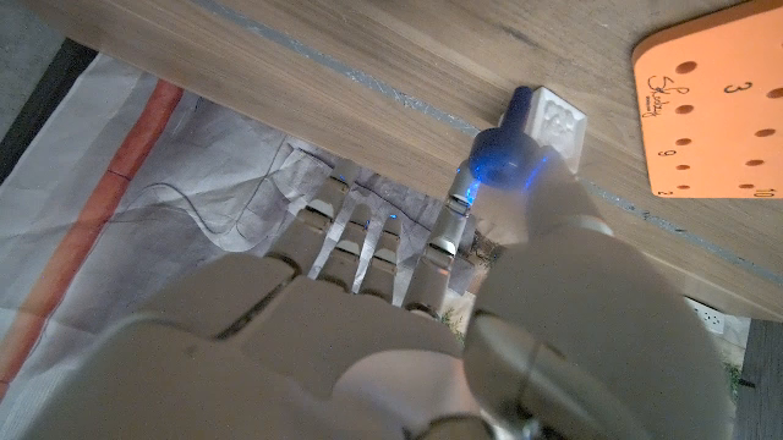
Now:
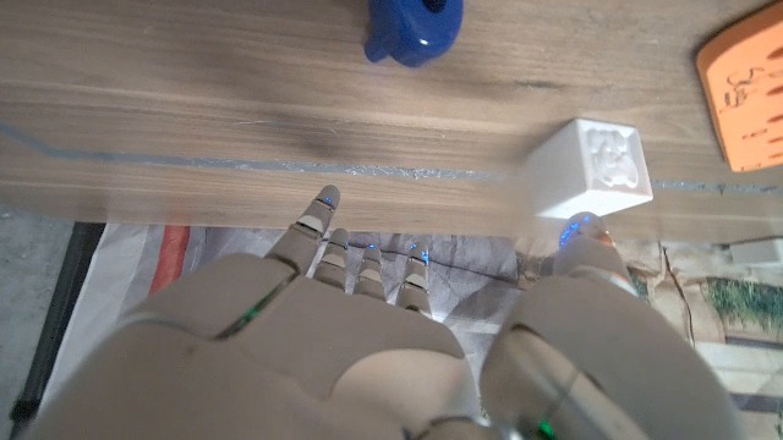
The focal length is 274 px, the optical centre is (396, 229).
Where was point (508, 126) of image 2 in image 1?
[489, 74]
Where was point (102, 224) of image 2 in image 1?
[94, 51]
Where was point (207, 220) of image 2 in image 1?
[202, 88]
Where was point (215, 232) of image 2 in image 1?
[207, 106]
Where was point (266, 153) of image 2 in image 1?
[279, 21]
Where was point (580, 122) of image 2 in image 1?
[544, 91]
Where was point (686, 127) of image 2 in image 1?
[624, 132]
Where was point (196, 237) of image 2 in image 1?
[187, 103]
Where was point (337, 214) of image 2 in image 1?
[327, 126]
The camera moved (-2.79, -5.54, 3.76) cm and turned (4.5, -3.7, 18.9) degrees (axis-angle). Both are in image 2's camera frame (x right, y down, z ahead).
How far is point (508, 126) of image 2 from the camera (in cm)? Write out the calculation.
In image 1: (489, 74)
Lens distortion: small, but non-square pixels can throw off triangulation
Depth by eye ≈ 19.8 cm
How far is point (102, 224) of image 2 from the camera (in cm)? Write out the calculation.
In image 1: (94, 51)
Lens distortion: small, but non-square pixels can throw off triangulation
Depth by eye ≈ 45.8 cm
